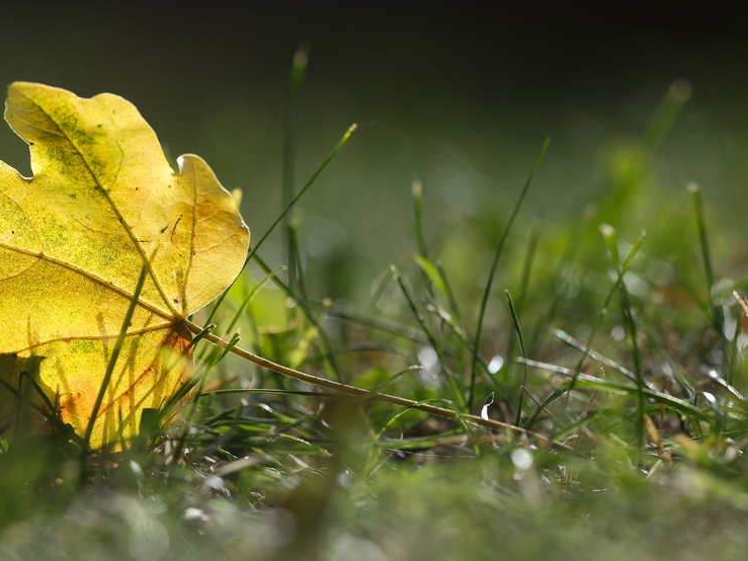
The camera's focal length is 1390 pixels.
**How far does the sunlit grass blade at (286,211) lie from the point of view of this shot? Answer in mm.**
262

**depth of the spot at pixel (148,388)
Answer in mm.**
238

**Guess how far the fallen leaf fragment is from the lens. Answer in mm.**
234

**is the leaf stem closer than 100 mm to the camera
Reply YES or NO.**
NO.

